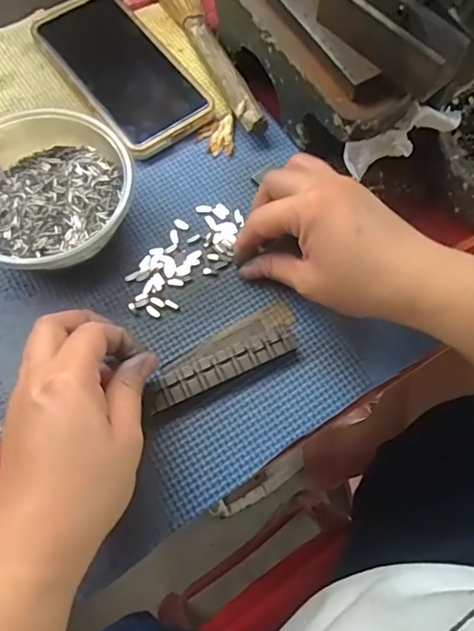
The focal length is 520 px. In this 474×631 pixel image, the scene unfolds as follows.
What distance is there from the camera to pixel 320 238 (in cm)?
28.5

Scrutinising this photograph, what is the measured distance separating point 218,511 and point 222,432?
0.766 meters

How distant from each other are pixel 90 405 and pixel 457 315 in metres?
0.198

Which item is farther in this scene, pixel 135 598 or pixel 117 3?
pixel 135 598

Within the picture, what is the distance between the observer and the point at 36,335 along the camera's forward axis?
28.0cm

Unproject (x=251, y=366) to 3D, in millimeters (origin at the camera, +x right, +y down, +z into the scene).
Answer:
(9, 31, 320)

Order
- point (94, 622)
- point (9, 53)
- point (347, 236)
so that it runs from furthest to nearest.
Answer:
1. point (94, 622)
2. point (9, 53)
3. point (347, 236)

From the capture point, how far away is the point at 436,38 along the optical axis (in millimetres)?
304

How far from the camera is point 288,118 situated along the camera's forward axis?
39.1 cm

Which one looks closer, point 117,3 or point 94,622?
point 117,3

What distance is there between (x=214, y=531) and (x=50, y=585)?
0.855 metres

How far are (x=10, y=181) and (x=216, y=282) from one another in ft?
0.516

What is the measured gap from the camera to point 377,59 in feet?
1.048

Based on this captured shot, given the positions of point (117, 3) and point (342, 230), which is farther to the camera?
point (117, 3)

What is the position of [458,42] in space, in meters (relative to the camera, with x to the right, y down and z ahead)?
(0.125, -0.154, 0.296)

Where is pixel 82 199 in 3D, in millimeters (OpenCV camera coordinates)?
(-101, -76, 345)

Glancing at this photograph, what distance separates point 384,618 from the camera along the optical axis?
0.308 metres

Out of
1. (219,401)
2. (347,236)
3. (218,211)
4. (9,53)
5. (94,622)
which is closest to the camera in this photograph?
(347,236)

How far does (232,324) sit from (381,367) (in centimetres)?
10.0

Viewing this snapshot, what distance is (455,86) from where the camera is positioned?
1.120ft

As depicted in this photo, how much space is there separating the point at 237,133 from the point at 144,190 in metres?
0.084

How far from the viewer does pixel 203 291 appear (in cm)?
35.0

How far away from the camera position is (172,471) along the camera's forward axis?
0.305 meters
